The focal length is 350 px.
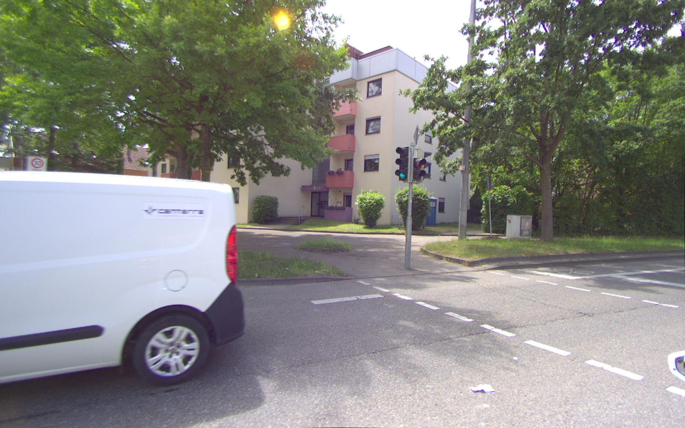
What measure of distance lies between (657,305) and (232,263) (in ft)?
23.7

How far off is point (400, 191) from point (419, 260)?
1172cm

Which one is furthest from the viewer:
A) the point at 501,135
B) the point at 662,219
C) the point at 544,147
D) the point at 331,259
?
the point at 662,219

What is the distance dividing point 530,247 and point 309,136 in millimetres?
8403

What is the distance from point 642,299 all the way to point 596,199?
1949 centimetres

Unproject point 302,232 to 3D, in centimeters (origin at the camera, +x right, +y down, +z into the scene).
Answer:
(-46, 16, 372)

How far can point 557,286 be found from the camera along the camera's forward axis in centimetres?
765

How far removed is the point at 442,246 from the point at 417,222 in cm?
1007

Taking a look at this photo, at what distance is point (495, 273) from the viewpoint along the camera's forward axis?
902 cm

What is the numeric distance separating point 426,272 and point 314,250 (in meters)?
4.39

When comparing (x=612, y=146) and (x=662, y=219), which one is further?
(x=662, y=219)

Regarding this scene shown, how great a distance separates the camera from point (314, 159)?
10.0 metres

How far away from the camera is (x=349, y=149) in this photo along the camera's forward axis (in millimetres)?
28165

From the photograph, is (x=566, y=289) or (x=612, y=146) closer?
(x=566, y=289)

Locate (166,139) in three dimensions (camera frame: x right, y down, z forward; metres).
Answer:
(-5.78, -2.39, 11.35)

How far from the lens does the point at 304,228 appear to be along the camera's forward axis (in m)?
3.74

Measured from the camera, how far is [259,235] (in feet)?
11.3

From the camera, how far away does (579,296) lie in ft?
21.9

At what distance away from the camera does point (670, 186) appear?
78.1ft

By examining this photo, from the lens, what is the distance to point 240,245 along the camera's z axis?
3.35 m

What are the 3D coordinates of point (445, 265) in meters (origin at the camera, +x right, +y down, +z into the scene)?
(2.84, 1.33, 9.95)

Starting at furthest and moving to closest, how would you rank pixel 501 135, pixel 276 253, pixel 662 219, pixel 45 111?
pixel 662 219
pixel 501 135
pixel 45 111
pixel 276 253

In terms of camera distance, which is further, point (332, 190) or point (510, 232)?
point (332, 190)
